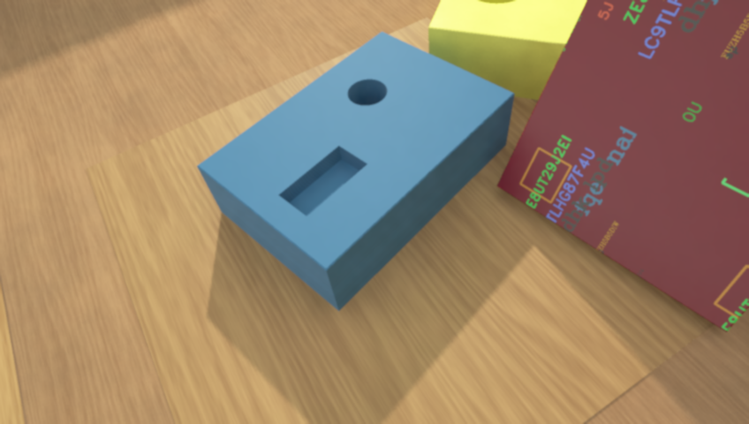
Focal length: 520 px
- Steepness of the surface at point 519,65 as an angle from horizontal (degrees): 90
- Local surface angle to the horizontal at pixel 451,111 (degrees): 0
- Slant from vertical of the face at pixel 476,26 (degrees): 90
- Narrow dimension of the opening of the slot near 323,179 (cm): 2
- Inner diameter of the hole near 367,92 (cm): 2
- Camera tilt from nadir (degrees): 37
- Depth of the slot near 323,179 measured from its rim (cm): 1
